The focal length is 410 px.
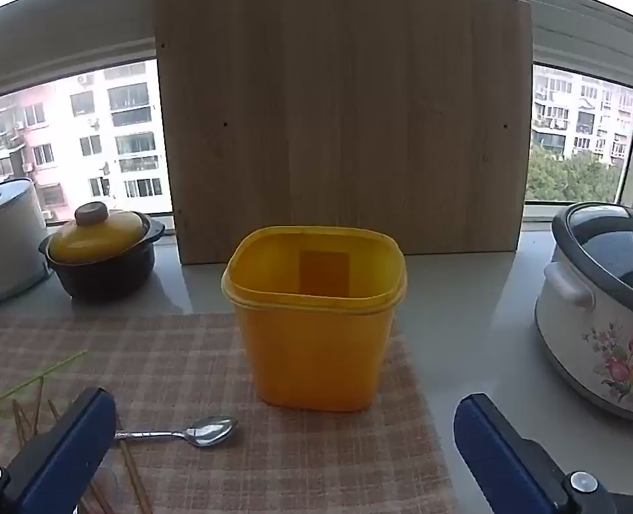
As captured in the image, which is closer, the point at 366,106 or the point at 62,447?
the point at 62,447

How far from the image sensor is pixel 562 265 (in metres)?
0.356

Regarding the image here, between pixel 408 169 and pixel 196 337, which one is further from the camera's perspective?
pixel 408 169

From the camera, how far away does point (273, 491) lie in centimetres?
29.5

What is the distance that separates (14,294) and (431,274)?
651 millimetres

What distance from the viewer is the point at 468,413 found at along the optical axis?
0.321ft

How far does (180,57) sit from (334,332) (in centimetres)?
42.1

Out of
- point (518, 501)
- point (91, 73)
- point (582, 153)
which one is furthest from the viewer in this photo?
point (582, 153)

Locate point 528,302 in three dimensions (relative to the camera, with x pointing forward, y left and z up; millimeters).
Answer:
(521, -302, -61)

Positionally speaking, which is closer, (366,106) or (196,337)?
(196,337)

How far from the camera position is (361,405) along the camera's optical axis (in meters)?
0.366

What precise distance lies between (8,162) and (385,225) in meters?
0.710

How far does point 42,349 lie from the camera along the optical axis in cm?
42.5

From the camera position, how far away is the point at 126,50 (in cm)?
51.0

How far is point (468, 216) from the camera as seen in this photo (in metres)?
0.610

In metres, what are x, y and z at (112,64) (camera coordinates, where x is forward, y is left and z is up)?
(0.539, 0.318, 0.312)

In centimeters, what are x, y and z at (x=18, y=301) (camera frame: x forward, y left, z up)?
(50.9, 46.0, -6.6)

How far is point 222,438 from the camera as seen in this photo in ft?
1.086

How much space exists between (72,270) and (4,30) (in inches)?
17.14

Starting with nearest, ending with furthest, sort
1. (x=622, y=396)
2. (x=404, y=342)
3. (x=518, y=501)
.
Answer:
(x=518, y=501)
(x=622, y=396)
(x=404, y=342)

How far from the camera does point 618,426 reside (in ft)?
1.061

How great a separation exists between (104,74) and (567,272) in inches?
28.06

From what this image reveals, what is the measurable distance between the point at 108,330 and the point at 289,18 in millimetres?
472
